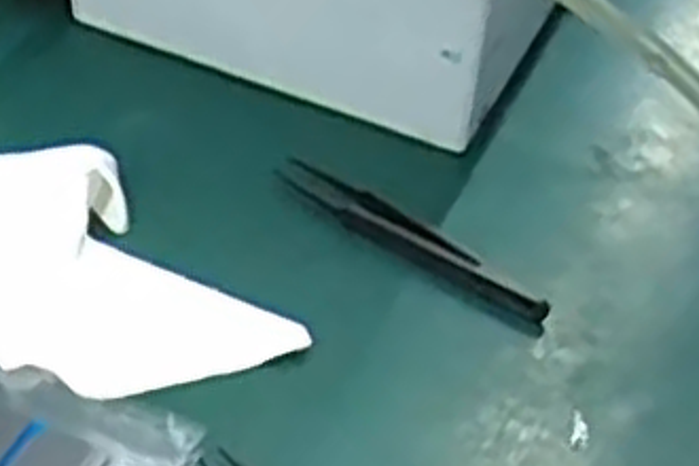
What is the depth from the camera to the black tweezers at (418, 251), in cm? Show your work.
Opposite edges: (281, 166), (546, 317)
True span across the line of sight ~ 10.6 cm
Span in pixels = sqrt((546 - 281)**2 + (317 - 166)**2) = 305 px
Focal length ~ 1310 px
Depth = focal length * true span / span in pixels = 1310 * 10.6 / 305 = 45.5 cm
